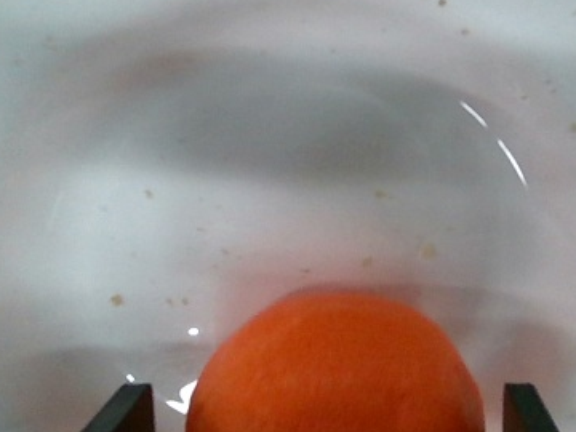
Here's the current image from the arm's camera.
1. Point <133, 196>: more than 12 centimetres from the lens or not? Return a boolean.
true
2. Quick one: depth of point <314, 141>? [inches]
roughly 6.3 inches
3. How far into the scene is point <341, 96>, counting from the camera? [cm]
roughly 15.3 centimetres
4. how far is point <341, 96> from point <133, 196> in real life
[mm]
roughly 58 millimetres
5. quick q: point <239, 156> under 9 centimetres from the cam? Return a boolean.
false
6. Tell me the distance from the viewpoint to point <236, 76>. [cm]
roughly 14.8 centimetres
